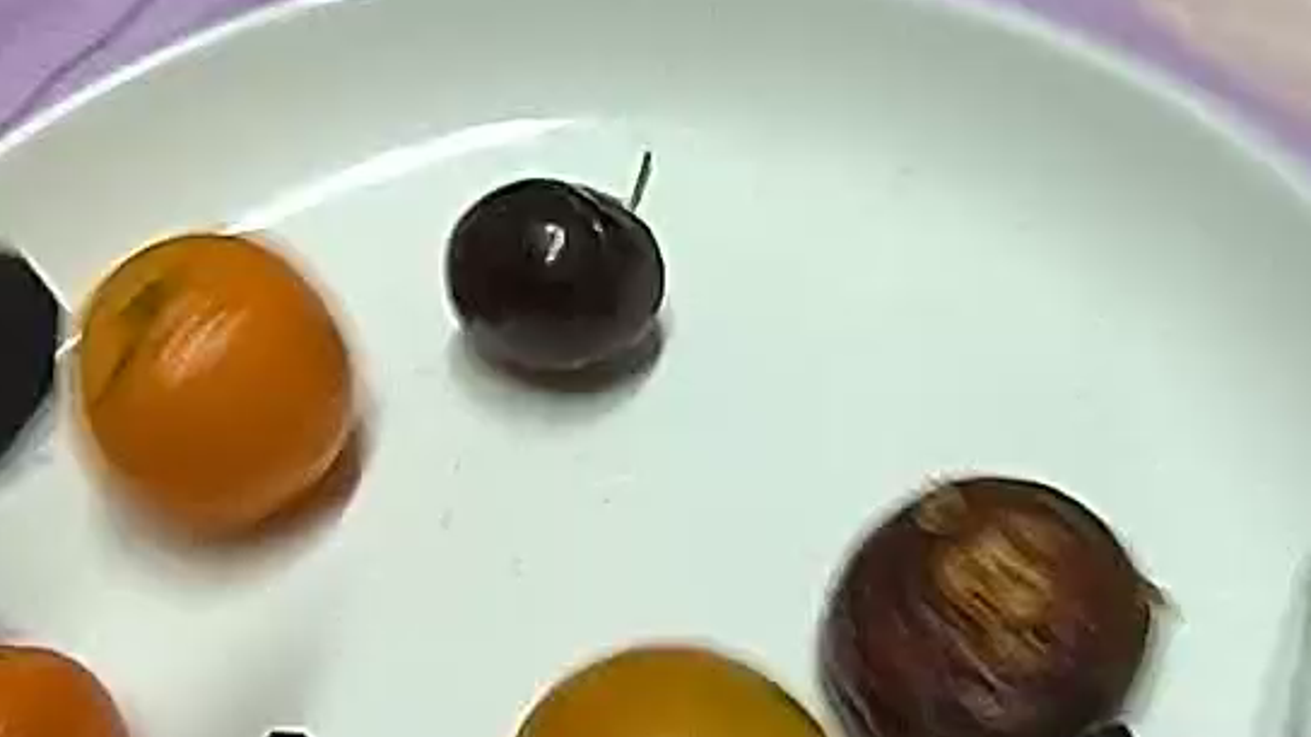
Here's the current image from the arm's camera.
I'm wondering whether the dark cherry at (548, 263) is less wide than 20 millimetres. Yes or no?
no
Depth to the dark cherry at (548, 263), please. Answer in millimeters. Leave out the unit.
203
